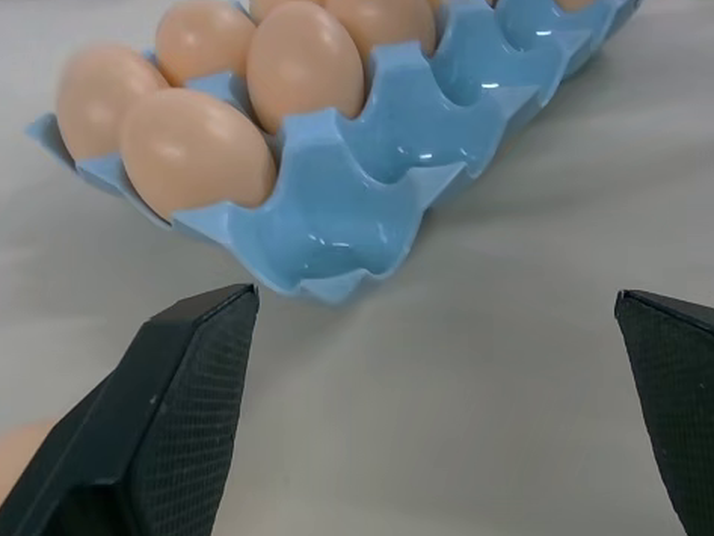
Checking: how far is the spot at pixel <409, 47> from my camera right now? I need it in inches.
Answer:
7.8
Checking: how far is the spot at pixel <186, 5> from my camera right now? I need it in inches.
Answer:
8.0
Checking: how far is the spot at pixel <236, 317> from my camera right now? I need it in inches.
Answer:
3.7
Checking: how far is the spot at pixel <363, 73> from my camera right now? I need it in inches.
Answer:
7.8
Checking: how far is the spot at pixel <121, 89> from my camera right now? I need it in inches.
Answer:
7.4
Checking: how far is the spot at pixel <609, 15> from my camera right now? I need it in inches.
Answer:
9.0
